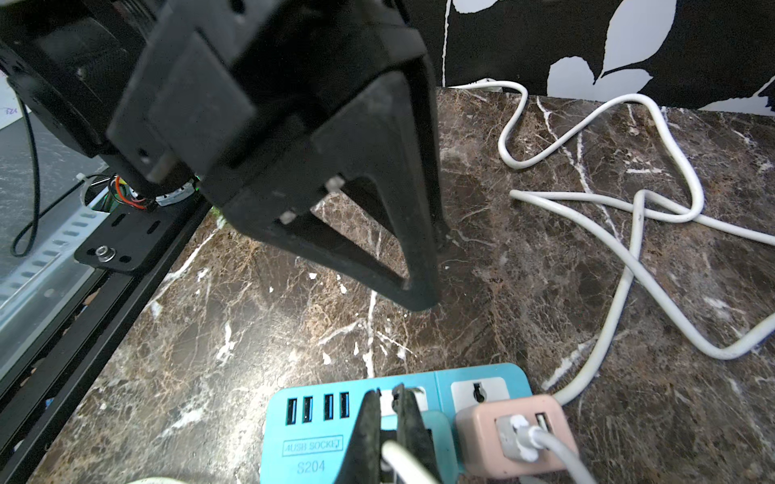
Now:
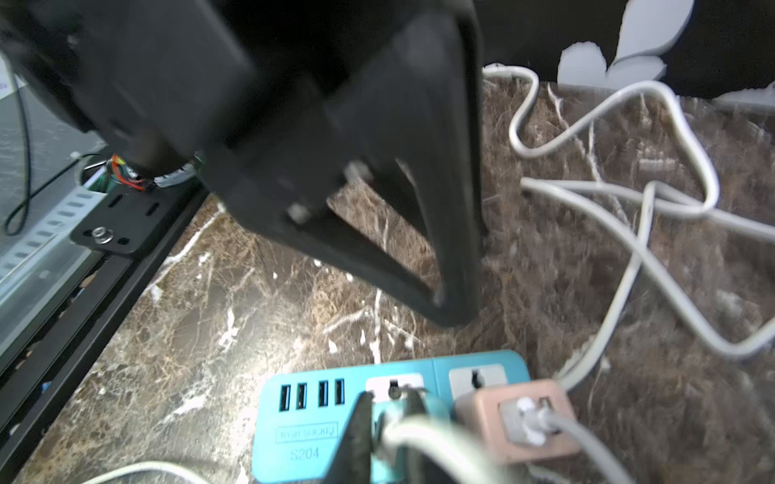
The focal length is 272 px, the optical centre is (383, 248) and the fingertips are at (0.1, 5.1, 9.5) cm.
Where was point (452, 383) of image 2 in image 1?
[455, 396]
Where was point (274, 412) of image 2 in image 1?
[281, 425]
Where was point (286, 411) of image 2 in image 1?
[292, 424]
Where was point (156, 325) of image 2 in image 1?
[156, 341]
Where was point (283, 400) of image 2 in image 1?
[289, 413]
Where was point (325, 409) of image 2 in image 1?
[330, 422]
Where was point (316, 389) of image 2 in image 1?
[321, 402]
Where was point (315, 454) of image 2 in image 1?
[321, 467]
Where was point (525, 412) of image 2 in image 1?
[518, 429]
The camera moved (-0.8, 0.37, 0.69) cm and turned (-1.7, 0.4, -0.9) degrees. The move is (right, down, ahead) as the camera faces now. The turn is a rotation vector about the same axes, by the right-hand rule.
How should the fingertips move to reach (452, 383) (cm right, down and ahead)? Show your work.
Match in image 1: (455, 396)
Lens distortion: small
With the camera's turn undone = (455, 396) rotated by (1.7, -0.4, 0.9) degrees = (450, 387)
Shift in y = 387 − 383 = 4 px, too small to triangulate
Depth by eye ≈ 15.8 cm
Right of the camera ≈ 4.0 cm
Down from the camera ≈ 7.3 cm
From the fingertips = (right, down, depth) − fingertips = (4.0, 7.3, 15.8) − (0.1, 5.1, 9.5) = (3.9, 2.2, 6.3) cm
Would closing now pinch that exact spot? no
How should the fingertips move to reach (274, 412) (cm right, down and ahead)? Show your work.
Match in image 1: (281, 425)
Lens distortion: small
With the camera's turn undone = (281, 425) rotated by (1.7, -0.4, 0.9) degrees = (278, 413)
Shift in x = 278 − 274 = 4 px, too small to triangulate
Depth by eye ≈ 15.1 cm
Right of the camera ≈ -6.1 cm
Down from the camera ≈ 8.5 cm
From the fingertips = (right, down, depth) − fingertips = (-6.1, 8.5, 15.1) − (0.1, 5.1, 9.5) = (-6.2, 3.4, 5.6) cm
Would closing now pinch that exact spot? no
